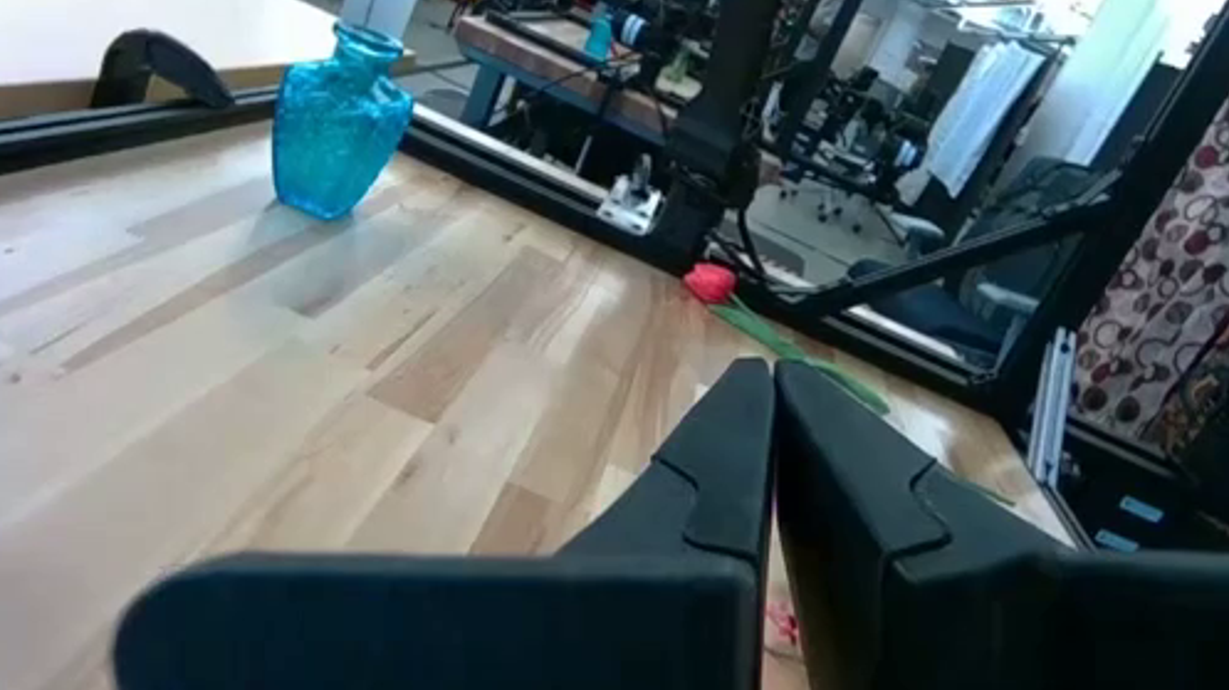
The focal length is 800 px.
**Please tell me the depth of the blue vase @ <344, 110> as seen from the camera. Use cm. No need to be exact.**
Depth: 53 centimetres.

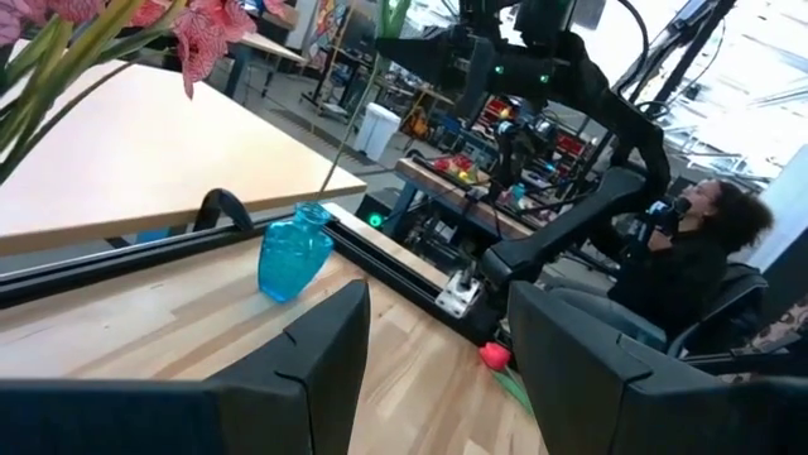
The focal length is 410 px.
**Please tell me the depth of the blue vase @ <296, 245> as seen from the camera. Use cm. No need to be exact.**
Depth: 50 centimetres.

